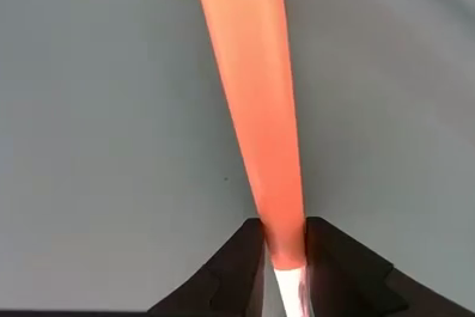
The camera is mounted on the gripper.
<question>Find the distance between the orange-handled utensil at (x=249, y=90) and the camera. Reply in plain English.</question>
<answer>The camera is separated from the orange-handled utensil at (x=249, y=90) by 75 millimetres.</answer>
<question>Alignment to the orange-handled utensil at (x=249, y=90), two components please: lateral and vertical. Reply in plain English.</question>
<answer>To aim the arm at the orange-handled utensil at (x=249, y=90), jog it 9 millimetres to the left and 43 millimetres up.</answer>
